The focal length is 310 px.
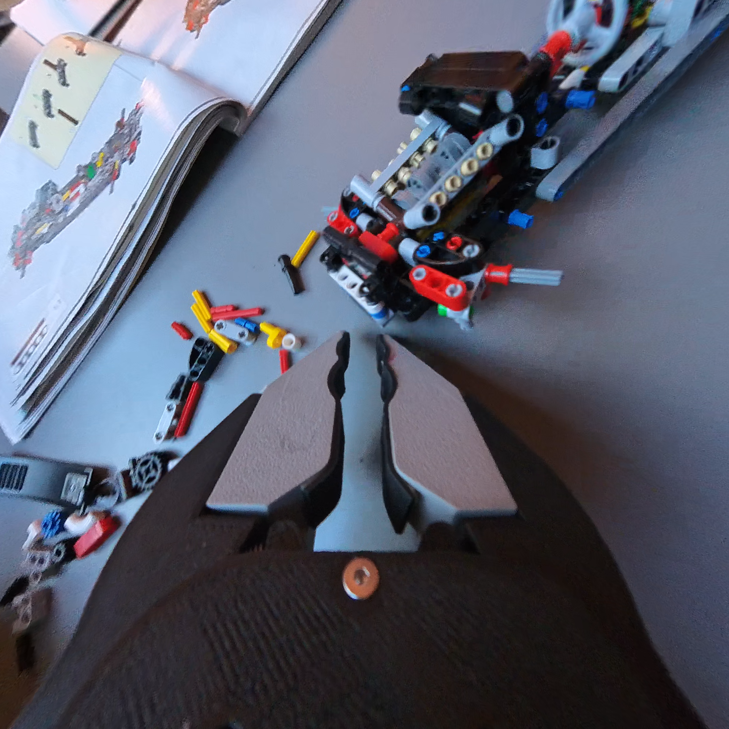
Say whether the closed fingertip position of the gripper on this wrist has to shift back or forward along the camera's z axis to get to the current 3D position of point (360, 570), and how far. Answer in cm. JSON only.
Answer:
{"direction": "back", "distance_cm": 10.0}

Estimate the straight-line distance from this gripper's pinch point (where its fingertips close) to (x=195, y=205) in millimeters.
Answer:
159

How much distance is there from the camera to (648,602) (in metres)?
0.109

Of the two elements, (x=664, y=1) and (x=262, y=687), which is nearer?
(x=262, y=687)

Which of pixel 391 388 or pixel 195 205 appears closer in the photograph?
pixel 391 388

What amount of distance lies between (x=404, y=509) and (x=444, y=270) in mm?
78

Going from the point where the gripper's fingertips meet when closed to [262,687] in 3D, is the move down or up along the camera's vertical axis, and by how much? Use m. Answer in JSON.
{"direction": "down", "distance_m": 0.057}

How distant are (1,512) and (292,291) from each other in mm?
232

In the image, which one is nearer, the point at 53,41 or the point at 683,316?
the point at 683,316

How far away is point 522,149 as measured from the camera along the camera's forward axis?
118 mm

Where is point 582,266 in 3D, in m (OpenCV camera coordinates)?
(0.100, -0.045, 0.140)

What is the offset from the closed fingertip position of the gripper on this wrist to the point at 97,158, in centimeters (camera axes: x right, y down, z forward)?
(-19.5, -13.6, 7.2)

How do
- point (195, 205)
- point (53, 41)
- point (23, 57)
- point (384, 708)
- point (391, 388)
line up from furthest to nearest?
1. point (23, 57)
2. point (53, 41)
3. point (195, 205)
4. point (391, 388)
5. point (384, 708)

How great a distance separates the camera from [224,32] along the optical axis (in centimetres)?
23.2

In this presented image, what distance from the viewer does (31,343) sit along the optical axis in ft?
0.680

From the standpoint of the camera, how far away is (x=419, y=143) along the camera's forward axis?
12.3cm

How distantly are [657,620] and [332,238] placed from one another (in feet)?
0.607

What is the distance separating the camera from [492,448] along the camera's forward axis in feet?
0.253

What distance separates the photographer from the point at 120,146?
21.7 centimetres

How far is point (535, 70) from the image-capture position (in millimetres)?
97

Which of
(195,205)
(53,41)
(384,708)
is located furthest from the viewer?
(53,41)

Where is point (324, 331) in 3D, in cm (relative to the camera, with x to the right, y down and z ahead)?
(-2.2, -1.8, 16.5)

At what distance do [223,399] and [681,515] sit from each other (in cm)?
20.7

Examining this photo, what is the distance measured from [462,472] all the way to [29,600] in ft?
0.805

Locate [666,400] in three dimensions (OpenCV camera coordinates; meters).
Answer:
(0.120, 0.014, 0.121)

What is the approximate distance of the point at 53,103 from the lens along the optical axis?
0.240 meters

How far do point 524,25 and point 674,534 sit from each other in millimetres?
265
